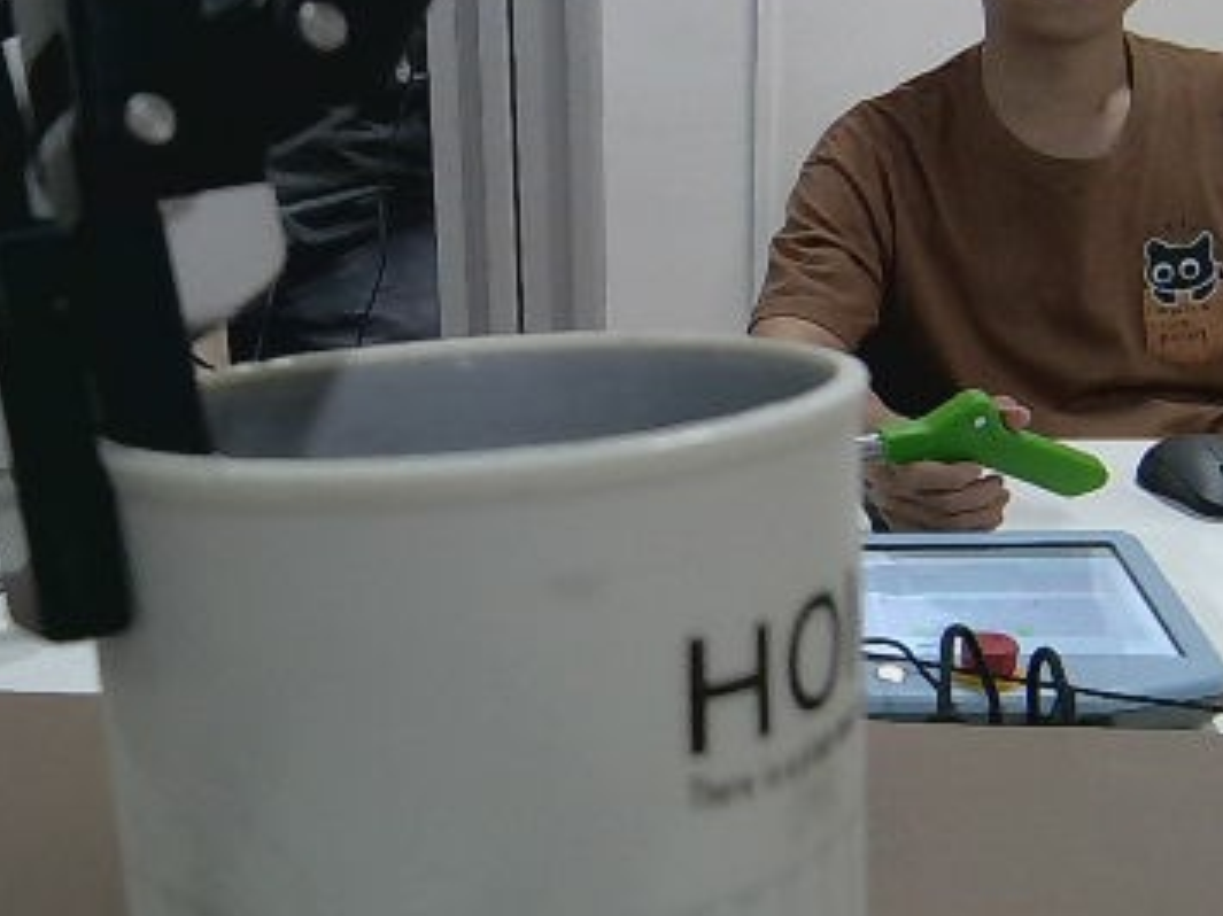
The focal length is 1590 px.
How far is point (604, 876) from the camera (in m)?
0.19
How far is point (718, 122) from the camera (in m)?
2.44
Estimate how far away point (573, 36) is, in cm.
56.5
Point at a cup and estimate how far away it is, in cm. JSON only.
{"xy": [484, 697], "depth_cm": 18.3}
